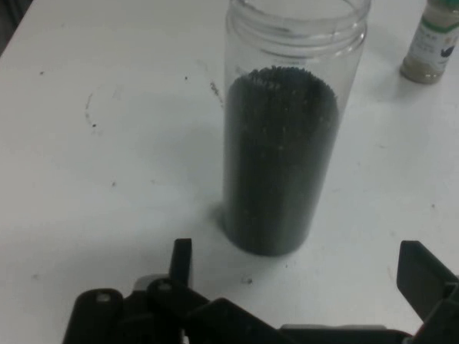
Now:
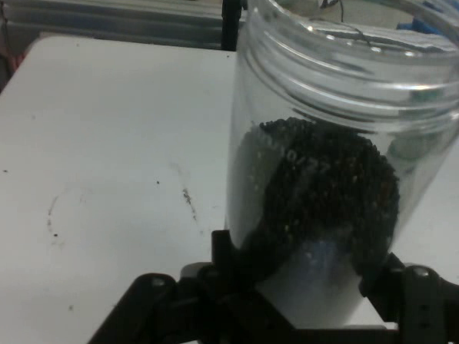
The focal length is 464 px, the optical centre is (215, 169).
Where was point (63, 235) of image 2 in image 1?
[100, 125]
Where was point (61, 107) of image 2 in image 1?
[87, 14]
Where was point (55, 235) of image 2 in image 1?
[94, 125]
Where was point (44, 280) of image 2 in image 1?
[88, 163]
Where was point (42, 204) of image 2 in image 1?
[79, 100]
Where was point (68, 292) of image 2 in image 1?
[110, 171]
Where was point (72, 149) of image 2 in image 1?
[101, 51]
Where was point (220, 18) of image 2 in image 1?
out of view
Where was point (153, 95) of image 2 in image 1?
out of view
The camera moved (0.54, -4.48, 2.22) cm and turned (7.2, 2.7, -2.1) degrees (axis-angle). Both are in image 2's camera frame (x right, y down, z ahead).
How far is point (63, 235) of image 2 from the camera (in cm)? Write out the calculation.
Same point in image 1: (100, 125)
Lens distortion: small
Without the rotation = (100, 125) rotated by (-7.2, -2.7, 2.1) degrees = (78, 179)
Parallax in y = 179 - 235 = -56 px
Pixels from centre = 179 - 169 = 10 px
Depth = (focal length · move down - pixels from centre · move ahead) / parallax = (464 · (-4.48) - 10 · 2.22) / (-56) = (-2078.72 - 22.2) / (-56) = -2100.92 / (-56) = 37.5 cm
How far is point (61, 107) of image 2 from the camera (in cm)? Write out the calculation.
Same point in image 1: (87, 14)
Lens distortion: small
Without the rotation = (87, 14) rotated by (-7.2, -2.7, 2.1) degrees = (73, 70)
Parallax in y = 70 - 107 = -37 px
Pixels from centre = 70 - 169 = -99 px
Depth = (focal length · move down - pixels from centre · move ahead) / parallax = (464 · (-4.48) - (-99) · 2.22) / (-37) = (-2078.72 - (-219.78)) / (-37) = -1858.94 / (-37) = 50.2 cm
